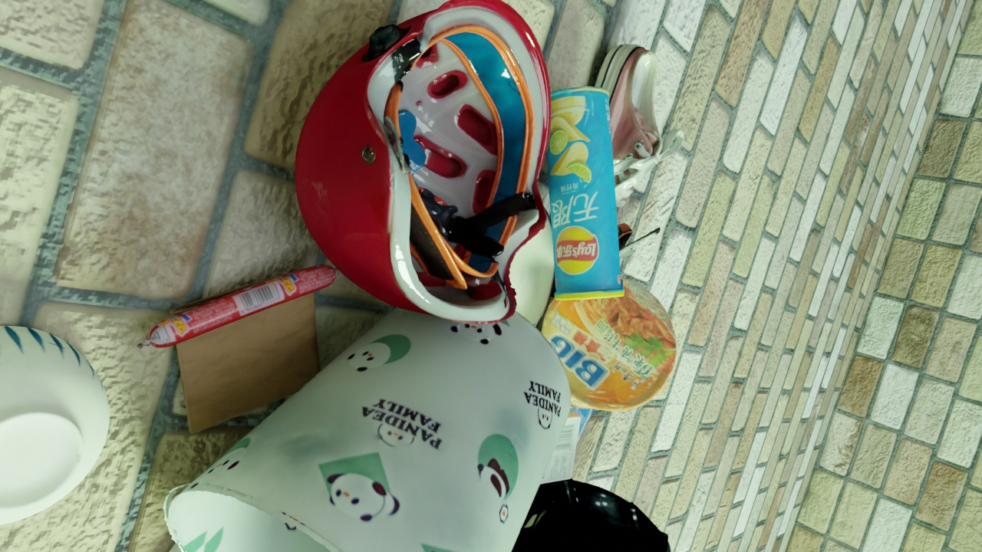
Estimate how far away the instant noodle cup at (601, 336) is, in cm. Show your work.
Edges: (597, 298), (629, 409)
Physical span ≈ 13.3 cm
Span in the image = √((629 − 597)² + (409 − 298)²) = 116 px
Focal length ≈ 700 px
Distance = focal length × physical span ÷ span in the image = 700 × 13.3 ÷ 116 = 80.3 cm
